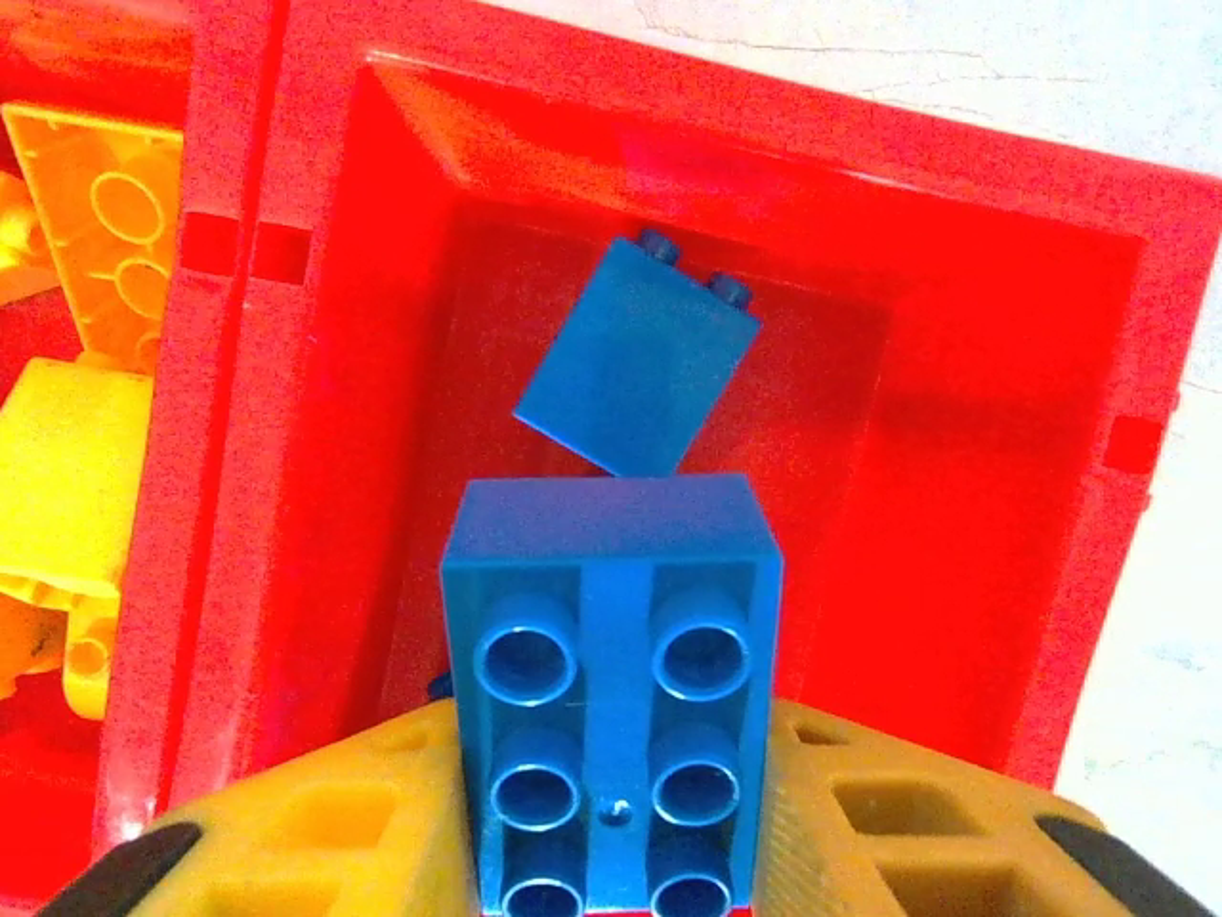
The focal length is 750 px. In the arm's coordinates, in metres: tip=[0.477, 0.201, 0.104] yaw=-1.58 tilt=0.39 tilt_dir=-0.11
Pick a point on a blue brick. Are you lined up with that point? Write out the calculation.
Blue brick: at (611, 669)
Spot straight below the gripper: (614, 743)
Error right in the image ≈ -0.001 m
Error up in the image ≈ 0.016 m
Image right, in the arm's axes = (cos(yaw), sin(yaw)) = (cos(-1.58), sin(-1.58)) = (-0.009, -1.000)
Image up, in the arm's axes = (-sin(yaw), cos(yaw)) = (1.000, -0.009)
Move = error right · image right + error up · image up = -0.001 · (-0.009, -1.000) + 0.016 · (1.000, -0.009) = (0.016, 0.001) m
New position = tip + move = (0.477, 0.201) + (0.016, 0.001) = (0.493, 0.202) m
Distance to move = √(0.016² + 0.001²) = 0.016 m
Lined up (within 0.02 m)? 0.016 < 0.02, so yes
